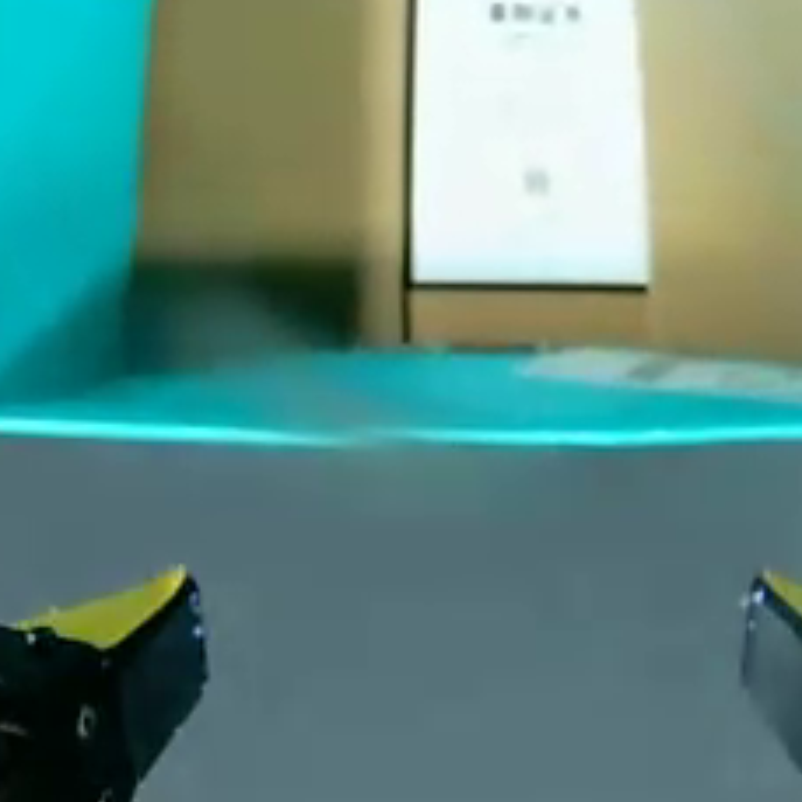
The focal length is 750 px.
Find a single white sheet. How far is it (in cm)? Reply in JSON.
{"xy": [530, 124], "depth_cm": 34.5}
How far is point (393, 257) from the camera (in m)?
0.346
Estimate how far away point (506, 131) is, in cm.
34.5
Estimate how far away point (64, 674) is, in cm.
7.2
